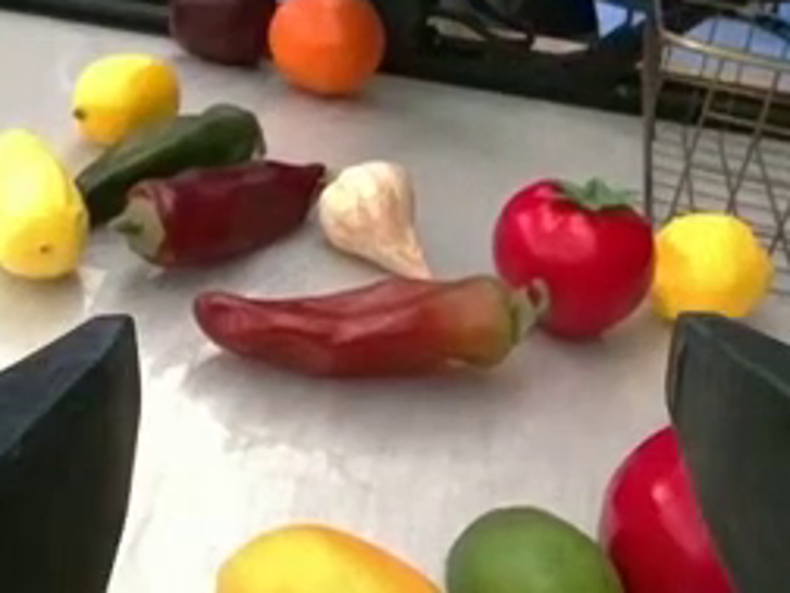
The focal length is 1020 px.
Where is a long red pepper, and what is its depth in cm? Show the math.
Pixel: (208, 214)
Opposite edges: (214, 167), (228, 257)
Size in pixels = sqrt((228 - 214)**2 + (257 - 167)**2) = 91 px
True size ~ 4.2 cm
Depth = focal length * true size / size in pixels = 1020 * 4.2 / 91 = 47.1 cm
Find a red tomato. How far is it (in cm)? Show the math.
Pixel: (575, 240)
Opposite edges: (527, 190), (627, 314)
Size in pixels = sqrt((627 - 527)**2 + (314 - 190)**2) = 159 px
True size ~ 6.8 cm
Depth = focal length * true size / size in pixels = 1020 * 6.8 / 159 = 43.6 cm
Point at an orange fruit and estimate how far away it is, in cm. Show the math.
Pixel: (324, 39)
Opposite edges: (271, 40), (384, 40)
Size in pixels = 384 - 271 = 113 px
True size ~ 7.4 cm
Depth = focal length * true size / size in pixels = 1020 * 7.4 / 113 = 66.8 cm
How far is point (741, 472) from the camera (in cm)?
9.1
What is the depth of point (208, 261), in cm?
45.7
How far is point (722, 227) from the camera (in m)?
0.47
